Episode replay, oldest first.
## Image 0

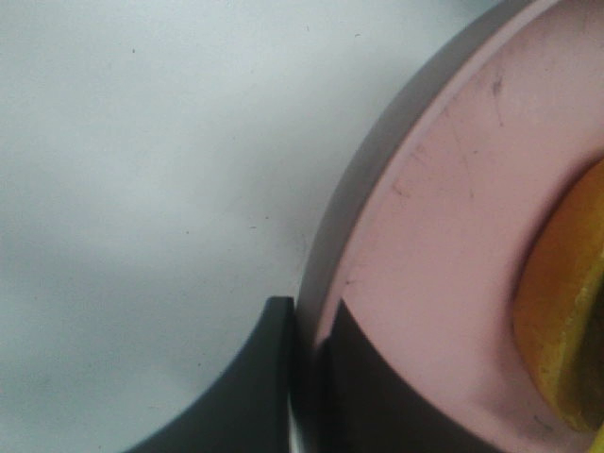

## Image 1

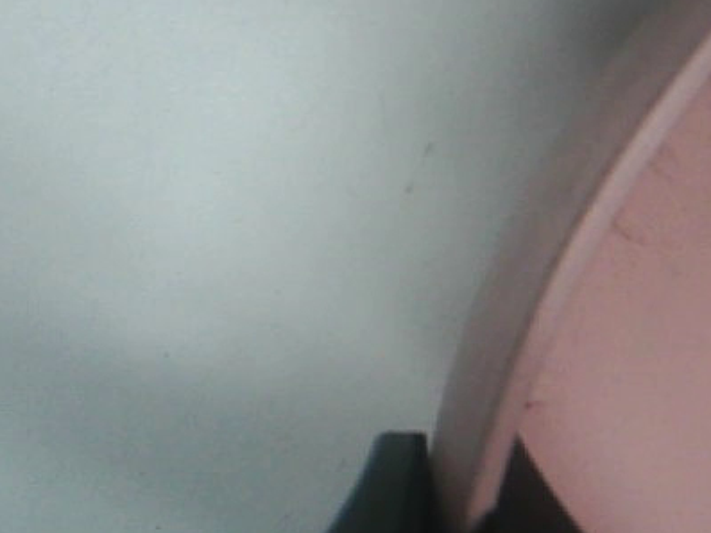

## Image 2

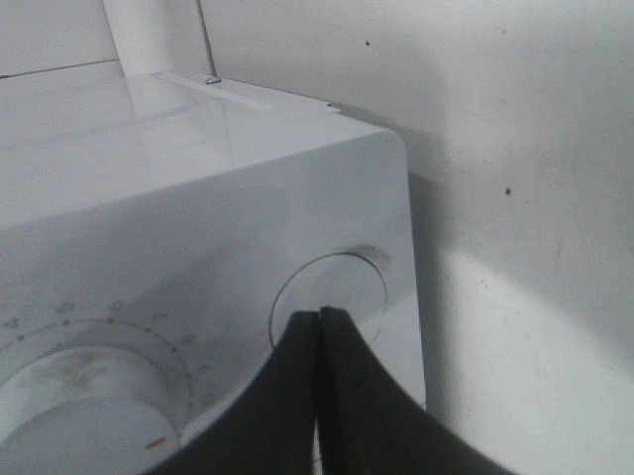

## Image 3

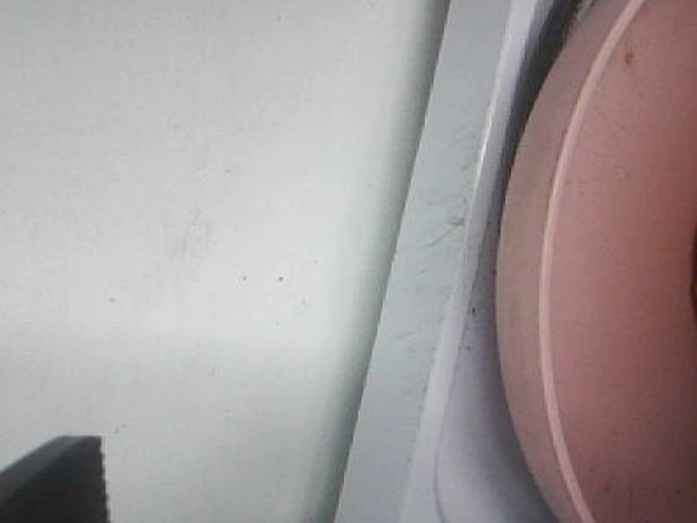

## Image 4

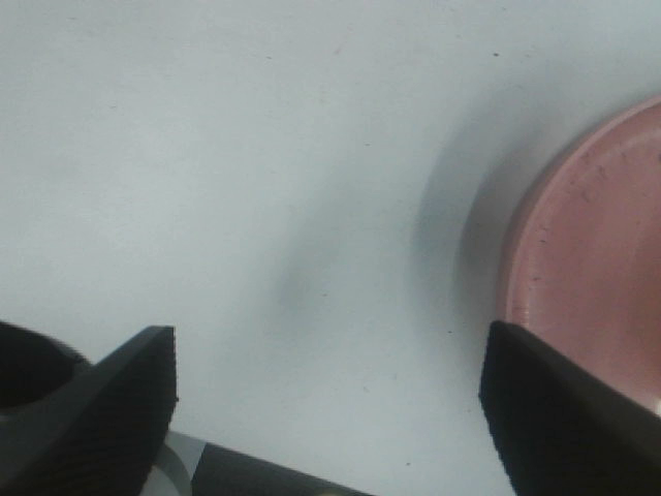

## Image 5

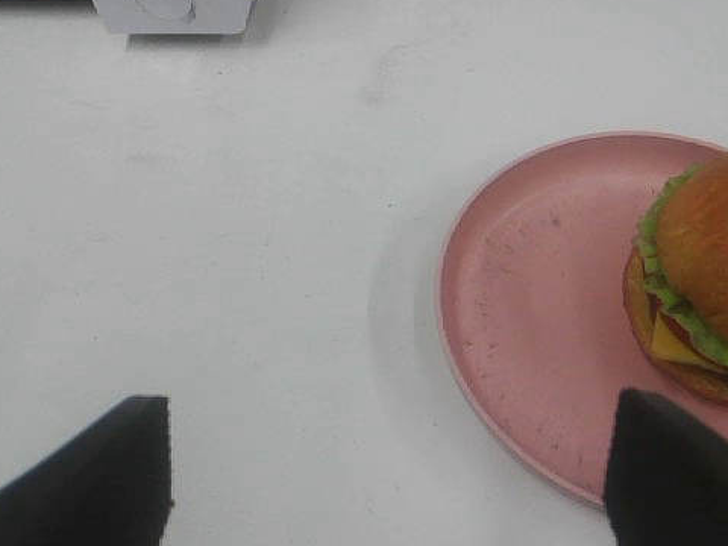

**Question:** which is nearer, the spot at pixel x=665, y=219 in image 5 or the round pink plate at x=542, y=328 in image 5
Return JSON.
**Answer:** {"answer": "spot at pixel x=665, y=219 in image 5"}

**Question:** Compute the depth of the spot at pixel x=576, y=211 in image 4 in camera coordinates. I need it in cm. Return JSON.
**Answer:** {"answer_cm": 24.2}

